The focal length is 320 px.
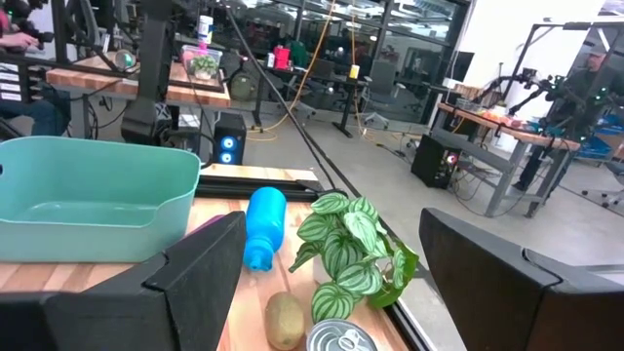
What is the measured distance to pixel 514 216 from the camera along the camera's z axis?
3.10m

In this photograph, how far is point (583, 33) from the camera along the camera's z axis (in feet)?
11.13

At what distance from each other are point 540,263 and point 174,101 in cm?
162.3

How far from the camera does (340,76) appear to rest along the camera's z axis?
4412 mm

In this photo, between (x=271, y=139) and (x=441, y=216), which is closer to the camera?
(x=441, y=216)

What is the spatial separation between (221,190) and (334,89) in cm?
430.6

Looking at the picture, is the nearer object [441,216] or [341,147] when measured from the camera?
[441,216]

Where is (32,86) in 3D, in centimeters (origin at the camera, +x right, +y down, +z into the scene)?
(-126.6, -40.8, 143.1)

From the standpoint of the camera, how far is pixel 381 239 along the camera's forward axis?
1.476 feet

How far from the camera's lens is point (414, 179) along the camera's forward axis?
3.51 m

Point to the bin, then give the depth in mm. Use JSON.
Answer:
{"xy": [58, 229], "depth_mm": 392}

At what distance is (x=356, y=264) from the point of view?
41.9 centimetres

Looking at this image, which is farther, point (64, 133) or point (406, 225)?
point (406, 225)

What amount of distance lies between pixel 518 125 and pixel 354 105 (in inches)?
98.10

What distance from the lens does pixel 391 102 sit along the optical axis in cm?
483.1

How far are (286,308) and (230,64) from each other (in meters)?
4.49

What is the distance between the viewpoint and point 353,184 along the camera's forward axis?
3.05 metres

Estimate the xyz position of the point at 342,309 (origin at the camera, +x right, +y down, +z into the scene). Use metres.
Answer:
(0.042, 0.173, 0.410)
